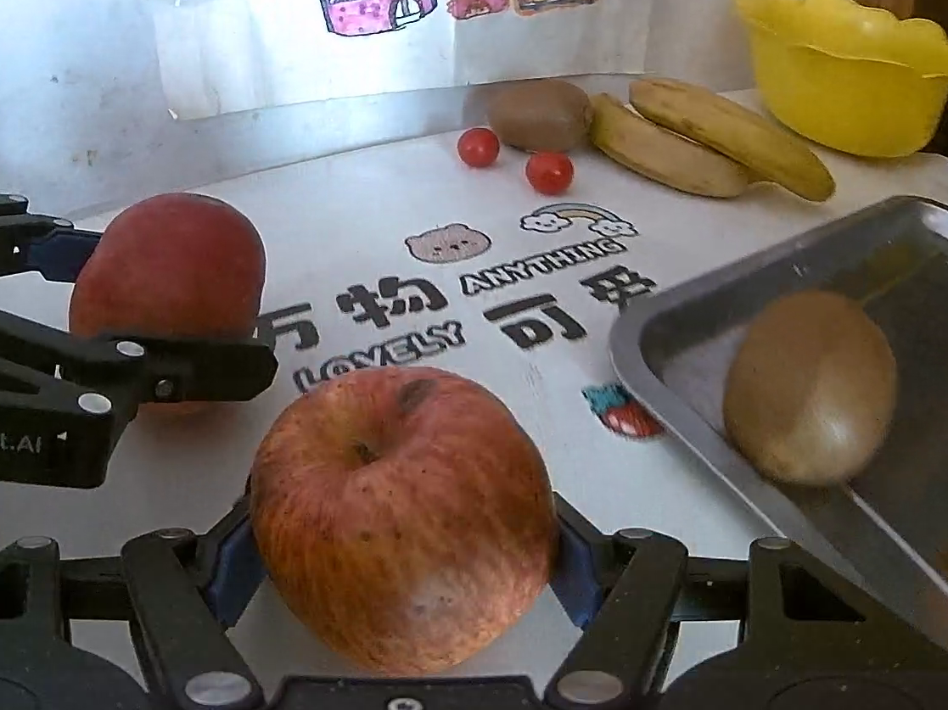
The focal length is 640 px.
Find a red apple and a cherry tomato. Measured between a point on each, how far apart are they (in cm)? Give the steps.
Red apple: pixel (405, 524), depth ≈ 9.4 cm
Cherry tomato: pixel (480, 145), depth ≈ 35.7 cm
Difference in the image plane ≈ 15.3 cm
Depth difference = 35.7 - 9.4 = 26.3 cm
Total distance = √(difference in the image plane² + depth difference²) = √(15.3² + 26.3²) = 30.4 cm
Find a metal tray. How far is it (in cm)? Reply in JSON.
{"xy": [669, 352], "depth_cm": 21.7}
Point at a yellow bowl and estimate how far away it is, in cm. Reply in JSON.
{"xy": [857, 80], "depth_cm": 32.7}
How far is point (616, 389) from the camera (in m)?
0.210
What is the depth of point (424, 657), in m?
0.098
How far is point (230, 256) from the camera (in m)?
0.177
